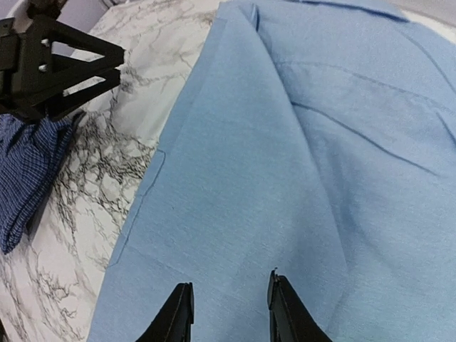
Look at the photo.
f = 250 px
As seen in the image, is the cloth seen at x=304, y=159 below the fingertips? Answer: No
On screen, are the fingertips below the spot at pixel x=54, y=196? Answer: Yes
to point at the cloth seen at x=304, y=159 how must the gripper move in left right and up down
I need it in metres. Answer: 0.062 m to the right, then 0.015 m up
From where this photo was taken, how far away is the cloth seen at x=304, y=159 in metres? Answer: Approx. 0.181 m
